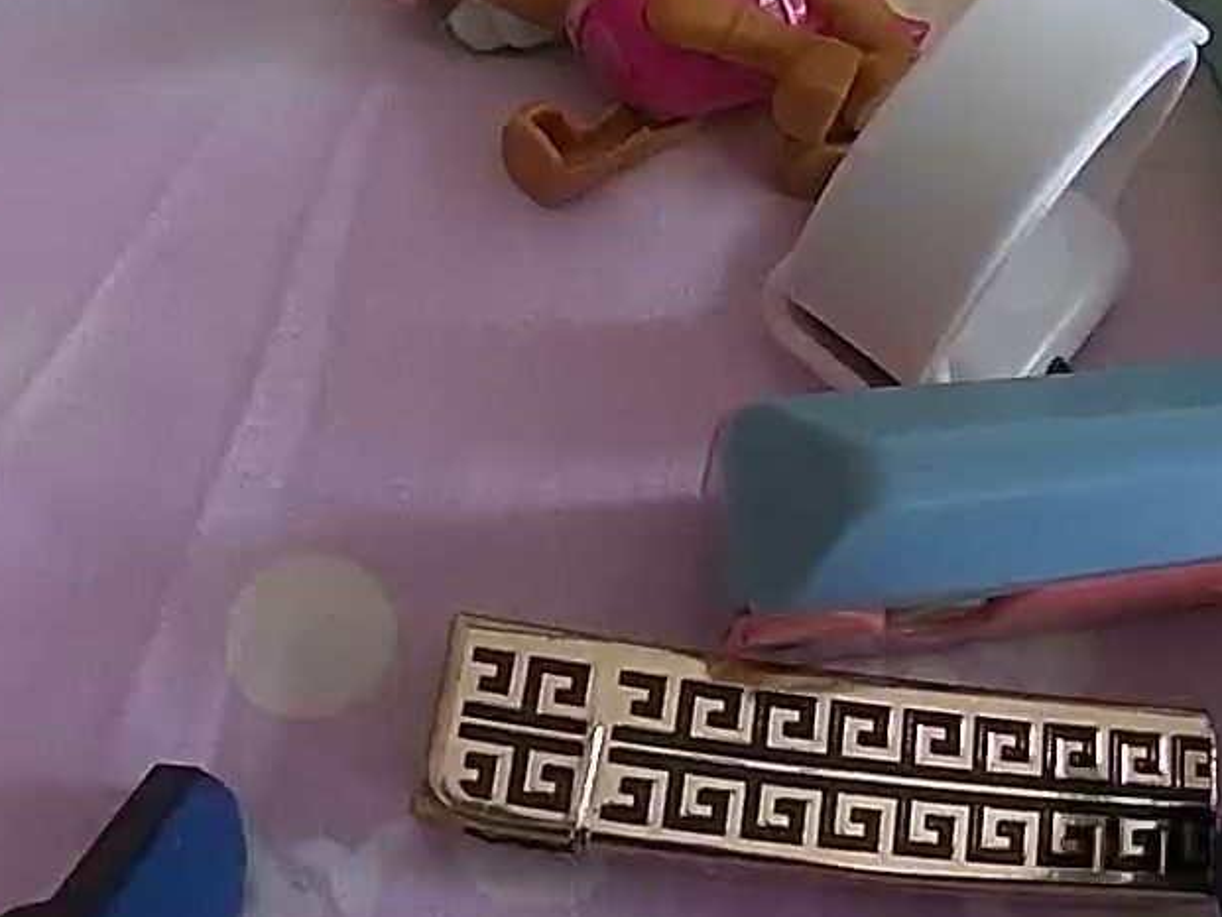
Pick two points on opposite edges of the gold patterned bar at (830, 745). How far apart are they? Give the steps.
Real size ≈ 1.9 cm
Endpoints: (814, 868), (840, 673)
Size in the image = √((840 − 814)² + (868 − 673)²) = 197 px
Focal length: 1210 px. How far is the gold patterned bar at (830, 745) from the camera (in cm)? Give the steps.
Depth = focal length × real size ÷ size in the image = 1210 × 1.9 ÷ 197 = 11.7 cm
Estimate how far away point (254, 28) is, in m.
0.157
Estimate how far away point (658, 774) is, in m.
0.110
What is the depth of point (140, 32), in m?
0.155
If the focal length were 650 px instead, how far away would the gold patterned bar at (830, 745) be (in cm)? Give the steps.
Depth = focal length × real size ÷ size in the image = 650 × 1.9 ÷ 197 = 6.3 cm
